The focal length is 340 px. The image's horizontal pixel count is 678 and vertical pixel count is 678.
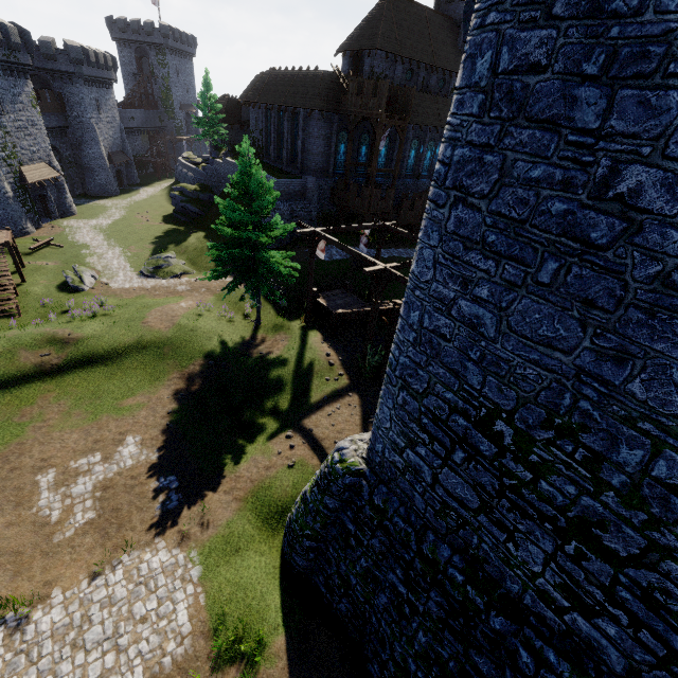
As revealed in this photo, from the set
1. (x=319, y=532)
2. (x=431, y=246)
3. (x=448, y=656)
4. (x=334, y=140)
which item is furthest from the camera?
(x=334, y=140)

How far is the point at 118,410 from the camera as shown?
664 inches

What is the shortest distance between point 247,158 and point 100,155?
4419 centimetres

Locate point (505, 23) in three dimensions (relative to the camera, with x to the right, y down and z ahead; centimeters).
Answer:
(193, -365, 393)

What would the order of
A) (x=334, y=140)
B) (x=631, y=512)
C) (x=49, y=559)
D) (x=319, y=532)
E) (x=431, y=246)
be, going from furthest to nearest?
(x=334, y=140), (x=49, y=559), (x=319, y=532), (x=431, y=246), (x=631, y=512)

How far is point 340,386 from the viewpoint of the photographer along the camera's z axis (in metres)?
19.0

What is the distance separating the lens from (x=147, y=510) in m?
12.6

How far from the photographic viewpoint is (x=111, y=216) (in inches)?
1660

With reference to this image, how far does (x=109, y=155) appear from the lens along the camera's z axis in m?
49.8

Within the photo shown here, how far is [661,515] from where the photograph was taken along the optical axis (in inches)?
154

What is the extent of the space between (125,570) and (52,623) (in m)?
1.86

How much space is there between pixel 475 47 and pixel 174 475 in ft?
52.1

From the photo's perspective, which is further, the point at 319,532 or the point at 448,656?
the point at 319,532

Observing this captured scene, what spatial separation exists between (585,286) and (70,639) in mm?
14331

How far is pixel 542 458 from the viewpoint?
4.90m

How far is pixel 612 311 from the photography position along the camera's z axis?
380cm

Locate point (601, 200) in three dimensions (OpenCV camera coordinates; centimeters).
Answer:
(282, -148, 364)

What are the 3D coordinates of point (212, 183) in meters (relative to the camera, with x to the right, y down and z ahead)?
(-16.61, -20.36, 44.47)

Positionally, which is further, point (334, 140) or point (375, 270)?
point (334, 140)

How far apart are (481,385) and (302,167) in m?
36.3

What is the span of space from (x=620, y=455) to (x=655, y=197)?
115 inches

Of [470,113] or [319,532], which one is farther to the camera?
[319,532]

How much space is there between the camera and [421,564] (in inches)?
287
